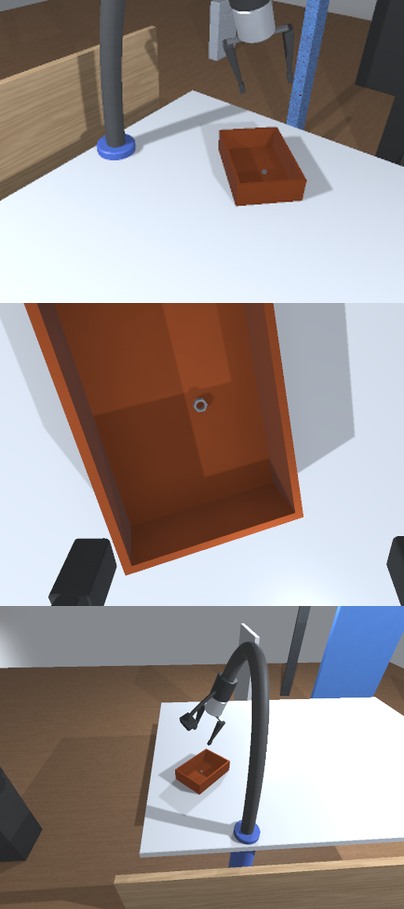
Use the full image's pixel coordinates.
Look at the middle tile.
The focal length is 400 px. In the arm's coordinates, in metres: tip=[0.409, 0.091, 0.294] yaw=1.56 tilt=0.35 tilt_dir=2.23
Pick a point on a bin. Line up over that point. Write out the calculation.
Bin: pixel (151, 385)
Spot straight below the gripper: (176, 387)
Gap right in the image ~ -0.018 m
Gap up in the image ~ 0.003 m
Image right, in the arm's axes = (cos(yaw), sin(yaw)) = (cos(1.56), sin(1.56)) = (0.011, 1.000)
Image up, in the arm's axes = (-sin(yaw), cos(yaw)) = (-1.000, 0.011)
Move = gap right * image right + gap up * image up = -0.018 * (0.011, 1.000) + 0.003 * (-1.000, 0.011) = (-0.003, -0.018) m
New position = tip + move = (0.409, 0.091) + (-0.003, -0.018) = (0.406, 0.073) m
Distance to move = sqrt((-0.003)**2 + (-0.018)**2) = 0.018 m
Already lined up (within 0.02 m)? 0.018 < 0.02, so yes
